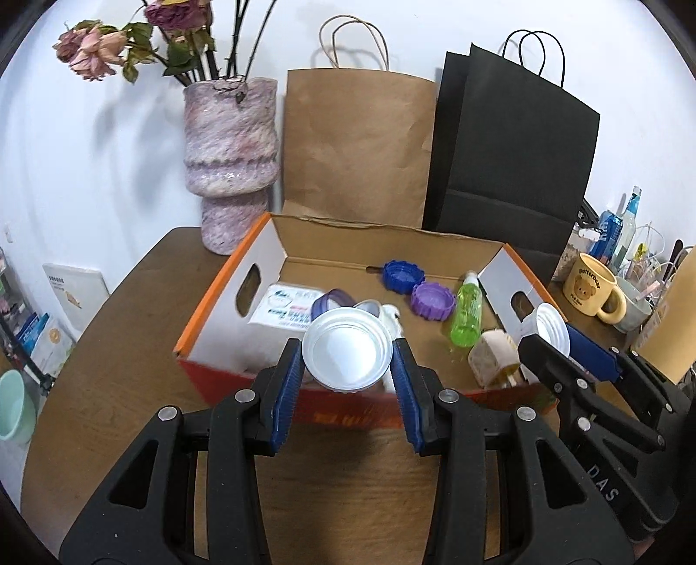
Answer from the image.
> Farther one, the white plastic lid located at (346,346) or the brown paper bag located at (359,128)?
The brown paper bag
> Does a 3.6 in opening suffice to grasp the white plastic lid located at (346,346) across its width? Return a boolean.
True
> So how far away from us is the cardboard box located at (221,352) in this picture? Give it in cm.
17.8 cm
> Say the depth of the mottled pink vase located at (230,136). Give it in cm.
25.0 cm
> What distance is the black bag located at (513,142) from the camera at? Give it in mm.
262 mm
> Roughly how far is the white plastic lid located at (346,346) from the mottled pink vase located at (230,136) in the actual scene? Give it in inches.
10.5 in
